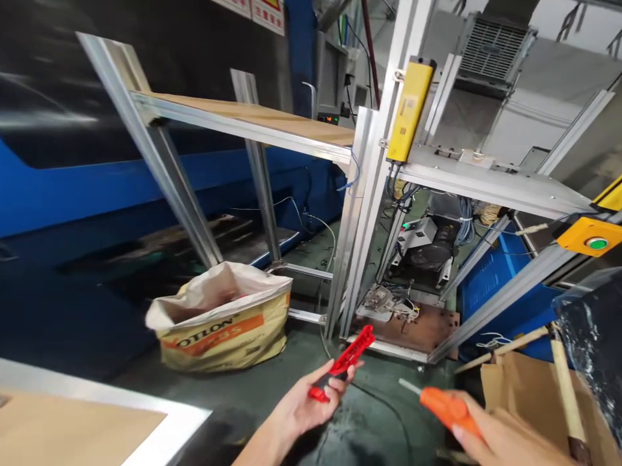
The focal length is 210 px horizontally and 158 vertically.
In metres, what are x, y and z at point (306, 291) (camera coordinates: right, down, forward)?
(-0.019, 0.548, 1.712)

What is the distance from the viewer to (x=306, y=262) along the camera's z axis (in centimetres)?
185.6

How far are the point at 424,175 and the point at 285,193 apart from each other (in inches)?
48.26

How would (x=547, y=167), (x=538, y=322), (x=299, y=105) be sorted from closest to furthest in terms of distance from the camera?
(x=547, y=167) < (x=538, y=322) < (x=299, y=105)

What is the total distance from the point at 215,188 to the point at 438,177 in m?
1.28

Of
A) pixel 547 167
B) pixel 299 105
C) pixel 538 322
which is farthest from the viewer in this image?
pixel 299 105

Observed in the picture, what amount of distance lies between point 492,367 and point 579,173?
3.698 ft

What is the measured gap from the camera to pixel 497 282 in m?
0.81

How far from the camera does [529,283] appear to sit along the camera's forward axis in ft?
1.16

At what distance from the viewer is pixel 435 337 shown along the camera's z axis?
96.5 cm

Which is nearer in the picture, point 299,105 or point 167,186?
point 167,186

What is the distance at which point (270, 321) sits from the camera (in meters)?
1.12

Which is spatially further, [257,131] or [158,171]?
[158,171]

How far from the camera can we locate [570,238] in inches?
8.51

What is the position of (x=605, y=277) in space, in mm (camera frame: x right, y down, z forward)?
(719, 161, 281)

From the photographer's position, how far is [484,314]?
0.52 metres

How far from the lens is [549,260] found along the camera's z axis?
30.1cm

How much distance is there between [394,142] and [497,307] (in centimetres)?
64.6

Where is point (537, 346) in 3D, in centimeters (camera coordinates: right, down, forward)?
(82.6, 61.3, 55.0)

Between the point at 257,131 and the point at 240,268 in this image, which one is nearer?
the point at 257,131

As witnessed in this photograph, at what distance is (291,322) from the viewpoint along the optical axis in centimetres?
141.3

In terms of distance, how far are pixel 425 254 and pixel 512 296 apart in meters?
0.89

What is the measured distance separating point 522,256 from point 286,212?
1588 mm
